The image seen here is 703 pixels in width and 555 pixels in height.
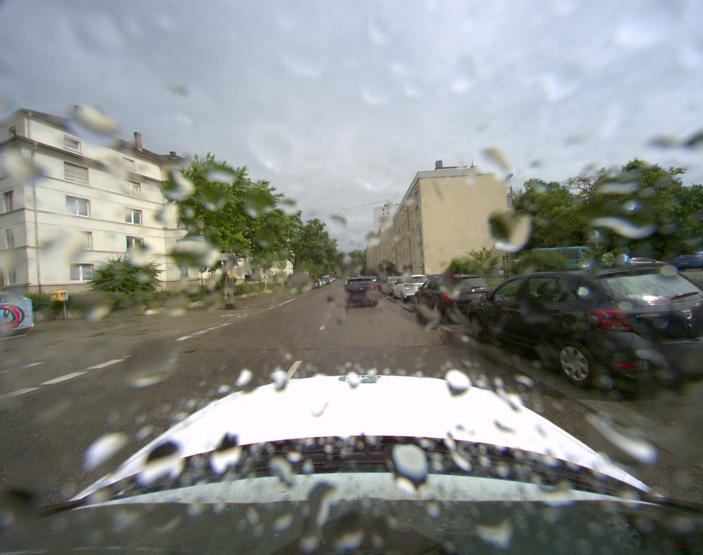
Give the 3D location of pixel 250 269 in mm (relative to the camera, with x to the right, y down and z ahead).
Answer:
(-19732, -1113, 48963)

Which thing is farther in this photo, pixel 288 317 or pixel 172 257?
pixel 172 257

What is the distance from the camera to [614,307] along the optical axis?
305cm

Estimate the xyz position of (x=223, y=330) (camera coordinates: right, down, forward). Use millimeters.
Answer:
(-4044, 1645, 7996)

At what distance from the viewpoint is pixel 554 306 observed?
3.71 meters

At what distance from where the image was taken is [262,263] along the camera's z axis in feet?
101

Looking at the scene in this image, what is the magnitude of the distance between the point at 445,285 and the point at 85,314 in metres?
17.1

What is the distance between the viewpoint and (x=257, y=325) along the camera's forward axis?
8844 mm

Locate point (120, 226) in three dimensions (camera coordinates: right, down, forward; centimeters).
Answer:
(-2428, -500, 2707)

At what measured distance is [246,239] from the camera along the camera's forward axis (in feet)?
68.5

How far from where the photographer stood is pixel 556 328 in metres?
3.64

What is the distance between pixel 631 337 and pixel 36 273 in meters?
34.4

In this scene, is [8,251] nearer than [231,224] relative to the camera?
No

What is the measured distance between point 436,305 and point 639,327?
5847 millimetres

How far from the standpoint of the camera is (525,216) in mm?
36888

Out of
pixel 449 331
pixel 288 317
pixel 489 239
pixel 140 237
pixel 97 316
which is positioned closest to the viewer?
pixel 449 331

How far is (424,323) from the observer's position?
835 centimetres

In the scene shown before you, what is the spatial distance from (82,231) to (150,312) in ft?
62.4

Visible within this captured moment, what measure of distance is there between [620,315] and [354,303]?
34.3 feet

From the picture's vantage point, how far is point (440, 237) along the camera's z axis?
3774 cm

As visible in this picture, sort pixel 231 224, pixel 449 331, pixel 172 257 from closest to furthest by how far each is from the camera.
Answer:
pixel 449 331, pixel 231 224, pixel 172 257

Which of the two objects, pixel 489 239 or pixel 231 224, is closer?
pixel 231 224

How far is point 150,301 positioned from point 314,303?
28.0 feet
